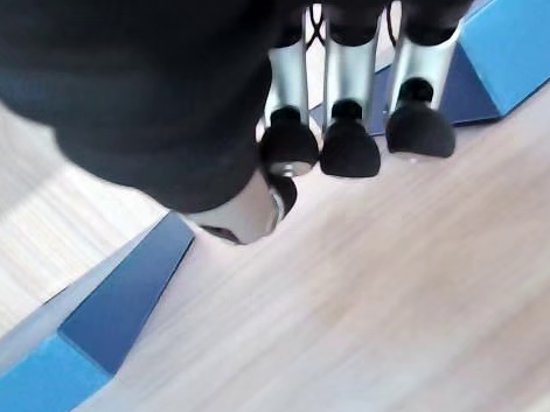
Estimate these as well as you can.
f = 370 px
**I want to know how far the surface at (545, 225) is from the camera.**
4.6 inches

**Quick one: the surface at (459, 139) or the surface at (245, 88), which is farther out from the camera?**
the surface at (459, 139)

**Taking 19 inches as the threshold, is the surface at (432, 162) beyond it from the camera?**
no

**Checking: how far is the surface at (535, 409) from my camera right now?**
3.0 inches

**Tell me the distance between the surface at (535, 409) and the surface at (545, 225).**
2.5 inches

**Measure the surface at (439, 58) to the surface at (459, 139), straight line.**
3.4 inches

